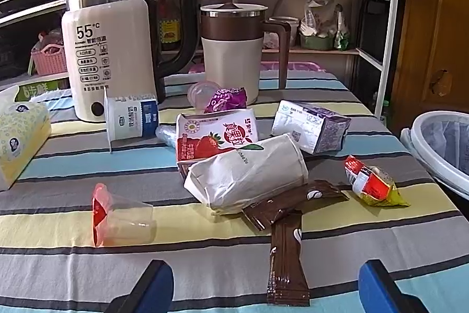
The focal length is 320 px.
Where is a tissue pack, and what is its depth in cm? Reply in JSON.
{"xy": [0, 148], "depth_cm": 25.0}
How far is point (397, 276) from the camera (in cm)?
20.4
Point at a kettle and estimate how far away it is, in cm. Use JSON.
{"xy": [126, 22], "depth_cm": 34.6}
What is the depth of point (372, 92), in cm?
130.3
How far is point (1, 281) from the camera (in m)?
0.176
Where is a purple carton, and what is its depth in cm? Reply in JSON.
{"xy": [314, 130], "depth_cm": 28.9}
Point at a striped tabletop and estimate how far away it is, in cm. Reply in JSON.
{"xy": [10, 284], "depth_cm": 17.5}
